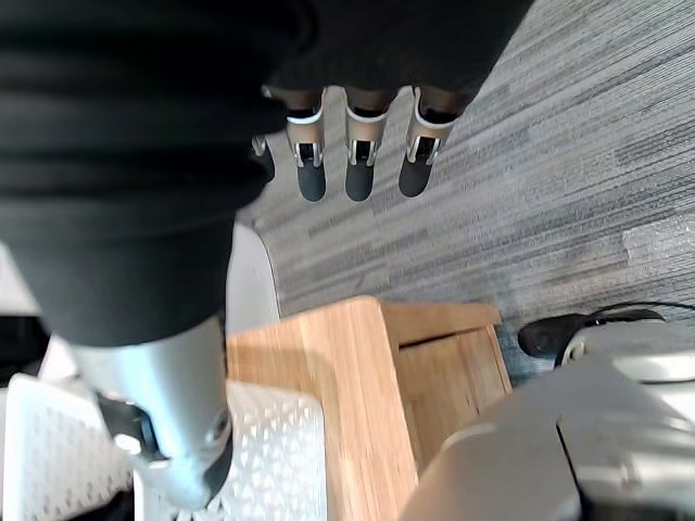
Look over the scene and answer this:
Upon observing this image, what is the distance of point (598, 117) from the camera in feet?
1.900

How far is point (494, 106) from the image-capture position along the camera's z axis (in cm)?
68.1

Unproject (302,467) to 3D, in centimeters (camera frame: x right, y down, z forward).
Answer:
(-2.7, 14.2, 24.0)

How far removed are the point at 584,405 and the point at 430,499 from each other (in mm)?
82

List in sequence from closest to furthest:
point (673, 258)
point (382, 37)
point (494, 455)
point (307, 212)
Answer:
point (382, 37)
point (494, 455)
point (673, 258)
point (307, 212)

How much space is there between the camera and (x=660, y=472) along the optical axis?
0.327 ft

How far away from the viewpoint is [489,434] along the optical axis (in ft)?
0.412

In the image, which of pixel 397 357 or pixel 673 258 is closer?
pixel 397 357

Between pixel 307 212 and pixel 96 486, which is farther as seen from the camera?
pixel 307 212

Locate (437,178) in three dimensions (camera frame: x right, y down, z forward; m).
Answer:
(0.223, -0.215, 0.744)

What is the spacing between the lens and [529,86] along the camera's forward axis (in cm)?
64.5

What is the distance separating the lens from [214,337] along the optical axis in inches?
2.70

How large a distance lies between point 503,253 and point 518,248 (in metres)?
0.028

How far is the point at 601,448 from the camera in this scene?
11.1 centimetres

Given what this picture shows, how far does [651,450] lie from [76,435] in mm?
427

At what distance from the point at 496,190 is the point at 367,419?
0.588m

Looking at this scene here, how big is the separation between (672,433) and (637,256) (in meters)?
0.580

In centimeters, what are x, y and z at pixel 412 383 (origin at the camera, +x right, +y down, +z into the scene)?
(5.7, 8.6, 25.6)

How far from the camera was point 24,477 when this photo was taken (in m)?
0.275

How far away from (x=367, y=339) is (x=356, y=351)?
0.55 inches

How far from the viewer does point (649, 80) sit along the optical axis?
0.541 m

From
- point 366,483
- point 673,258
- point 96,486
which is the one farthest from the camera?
point 673,258
